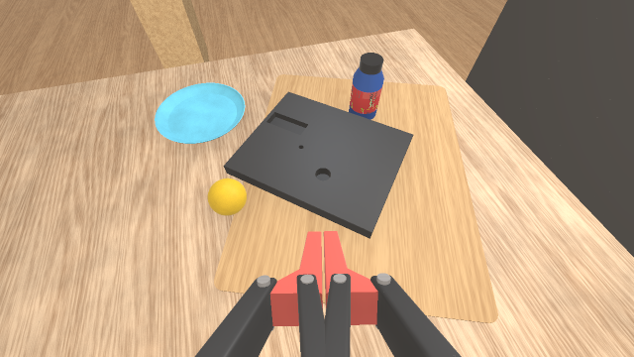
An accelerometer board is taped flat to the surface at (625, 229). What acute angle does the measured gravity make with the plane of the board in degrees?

0

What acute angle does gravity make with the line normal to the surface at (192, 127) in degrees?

0

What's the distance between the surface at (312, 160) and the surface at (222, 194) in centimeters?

11.9

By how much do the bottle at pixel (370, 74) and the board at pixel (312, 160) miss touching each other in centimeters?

0.7

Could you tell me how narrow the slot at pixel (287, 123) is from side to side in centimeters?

2.3

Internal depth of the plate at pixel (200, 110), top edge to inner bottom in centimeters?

1.0

